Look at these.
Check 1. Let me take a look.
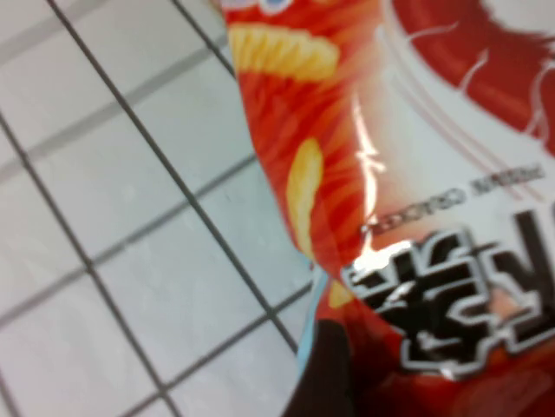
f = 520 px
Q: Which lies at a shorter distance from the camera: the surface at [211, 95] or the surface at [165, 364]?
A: surface at [165, 364]
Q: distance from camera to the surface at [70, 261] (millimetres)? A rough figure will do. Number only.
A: 170
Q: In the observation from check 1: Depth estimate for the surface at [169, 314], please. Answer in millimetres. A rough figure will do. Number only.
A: 163
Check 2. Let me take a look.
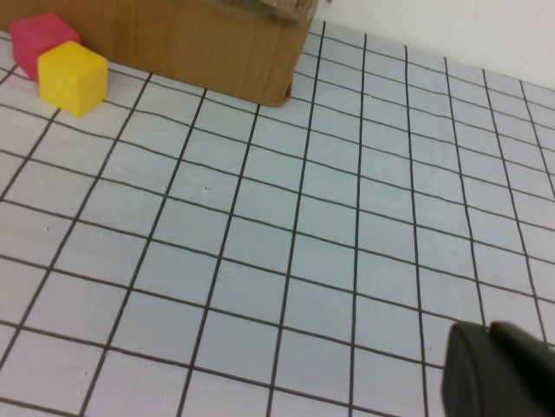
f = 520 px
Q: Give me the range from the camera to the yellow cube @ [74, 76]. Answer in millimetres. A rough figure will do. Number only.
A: 365
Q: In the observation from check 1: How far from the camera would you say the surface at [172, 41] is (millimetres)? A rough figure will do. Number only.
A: 194
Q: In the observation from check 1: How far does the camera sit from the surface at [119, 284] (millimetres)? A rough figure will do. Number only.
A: 166
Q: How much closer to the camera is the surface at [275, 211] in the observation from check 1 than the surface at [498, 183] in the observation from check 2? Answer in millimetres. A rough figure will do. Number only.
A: 305
